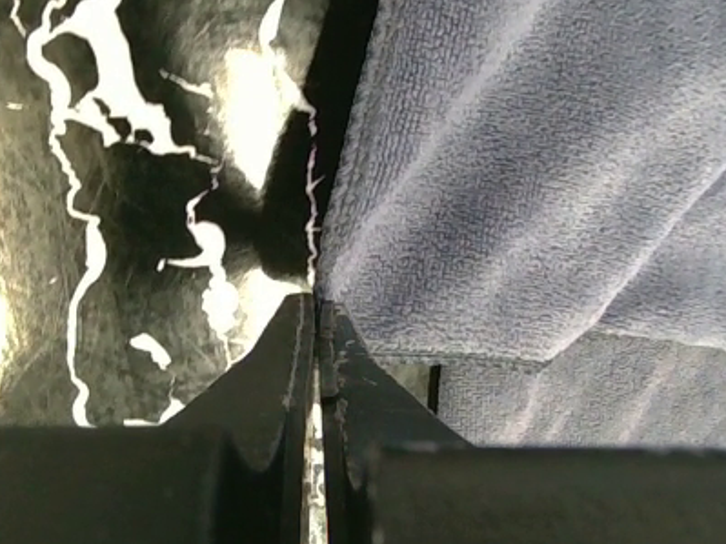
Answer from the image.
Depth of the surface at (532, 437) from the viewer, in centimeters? 21.7 cm
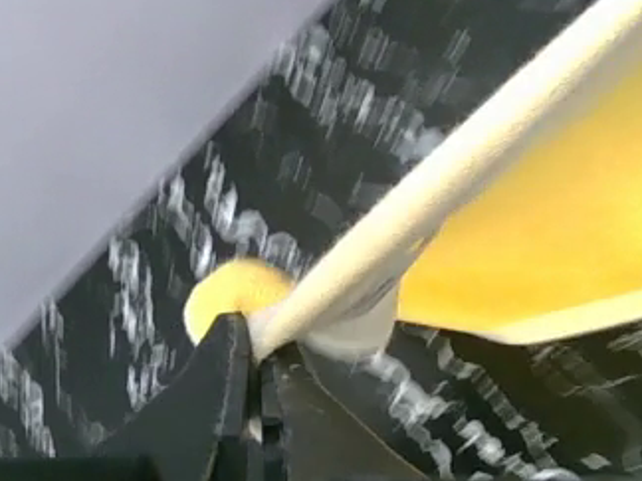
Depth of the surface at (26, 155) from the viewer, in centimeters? 59.5 cm
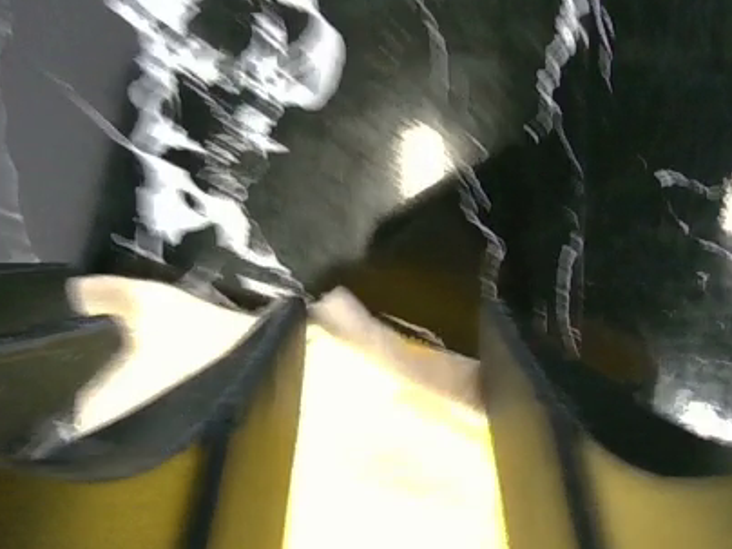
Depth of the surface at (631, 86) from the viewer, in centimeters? 13.3 cm
